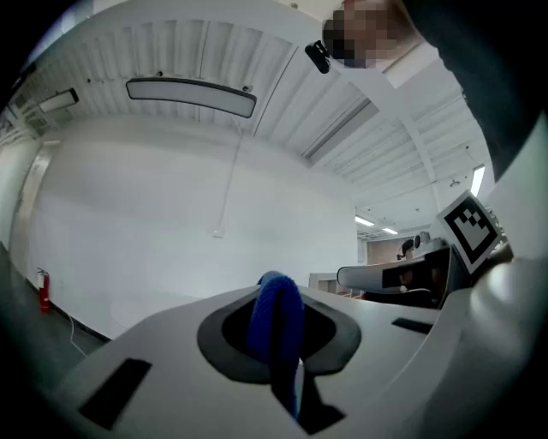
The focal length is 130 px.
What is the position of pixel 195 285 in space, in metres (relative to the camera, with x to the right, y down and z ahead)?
(-0.659, 0.538, 0.908)

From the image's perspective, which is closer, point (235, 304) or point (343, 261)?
point (235, 304)

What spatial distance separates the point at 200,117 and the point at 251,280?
1.878 meters

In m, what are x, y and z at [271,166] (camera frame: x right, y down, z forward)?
(-0.048, -0.630, 1.429)

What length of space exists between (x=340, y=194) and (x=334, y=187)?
0.148 meters

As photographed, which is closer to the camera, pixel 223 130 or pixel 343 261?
pixel 223 130

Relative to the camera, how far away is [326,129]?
1.258 meters

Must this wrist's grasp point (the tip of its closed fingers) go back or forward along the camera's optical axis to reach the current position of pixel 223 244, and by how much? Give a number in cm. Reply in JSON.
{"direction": "forward", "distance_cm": 96.2}

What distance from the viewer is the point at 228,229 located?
1.115 meters

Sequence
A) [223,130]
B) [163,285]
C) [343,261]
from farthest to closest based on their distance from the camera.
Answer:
1. [343,261]
2. [223,130]
3. [163,285]

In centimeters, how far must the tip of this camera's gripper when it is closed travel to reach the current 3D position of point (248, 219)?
113.1

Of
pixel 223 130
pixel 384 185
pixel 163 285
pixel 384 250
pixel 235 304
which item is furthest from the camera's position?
pixel 384 250

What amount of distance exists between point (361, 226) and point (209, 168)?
3.836 meters

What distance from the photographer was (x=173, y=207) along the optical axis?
37.32 inches

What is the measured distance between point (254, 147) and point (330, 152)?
3.010 ft

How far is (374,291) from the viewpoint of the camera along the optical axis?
0.363ft

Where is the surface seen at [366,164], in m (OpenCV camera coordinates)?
(1.369, -0.851, 1.603)

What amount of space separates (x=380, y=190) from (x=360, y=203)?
1.852 ft

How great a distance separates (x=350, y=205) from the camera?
1.907 meters

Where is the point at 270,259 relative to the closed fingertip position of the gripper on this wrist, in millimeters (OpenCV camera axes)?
(-56, 316, 1108)

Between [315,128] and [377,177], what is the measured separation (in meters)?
1.421

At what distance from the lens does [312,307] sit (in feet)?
0.225

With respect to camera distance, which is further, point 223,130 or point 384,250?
point 384,250

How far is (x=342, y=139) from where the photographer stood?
1187mm

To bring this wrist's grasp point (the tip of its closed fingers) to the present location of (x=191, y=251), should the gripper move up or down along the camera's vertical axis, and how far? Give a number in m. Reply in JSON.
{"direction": "down", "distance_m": 0.201}

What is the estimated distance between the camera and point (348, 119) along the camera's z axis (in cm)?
106.7

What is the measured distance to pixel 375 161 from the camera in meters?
1.503
